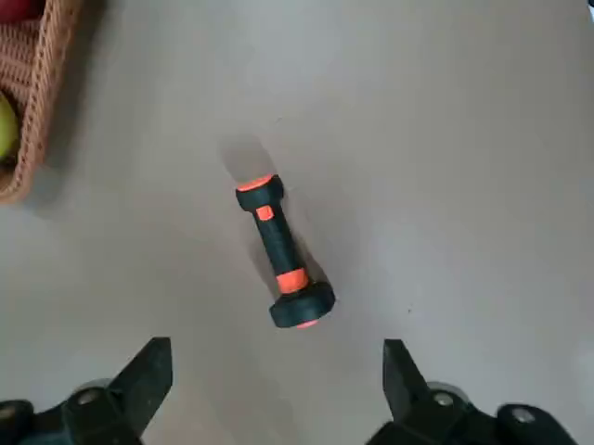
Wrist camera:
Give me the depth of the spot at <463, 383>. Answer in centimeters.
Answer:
50.0 cm.
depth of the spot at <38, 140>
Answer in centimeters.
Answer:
36.3 cm.
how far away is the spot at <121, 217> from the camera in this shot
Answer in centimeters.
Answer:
43.6 cm.
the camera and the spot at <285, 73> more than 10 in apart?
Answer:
Yes.
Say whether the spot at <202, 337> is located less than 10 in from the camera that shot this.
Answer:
No.
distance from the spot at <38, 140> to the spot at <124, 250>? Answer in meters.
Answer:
0.153 m.
